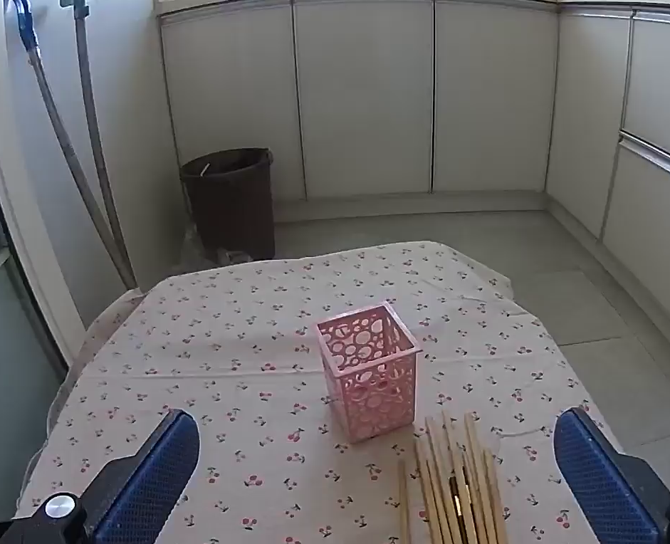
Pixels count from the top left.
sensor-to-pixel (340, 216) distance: 142.0 centimetres
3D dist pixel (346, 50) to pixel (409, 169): 41.7 centimetres
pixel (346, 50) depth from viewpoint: 113.8 centimetres
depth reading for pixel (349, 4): 106.7 centimetres
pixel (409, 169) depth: 133.1 centimetres
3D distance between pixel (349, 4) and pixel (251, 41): 29.4 centimetres
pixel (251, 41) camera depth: 111.9 centimetres
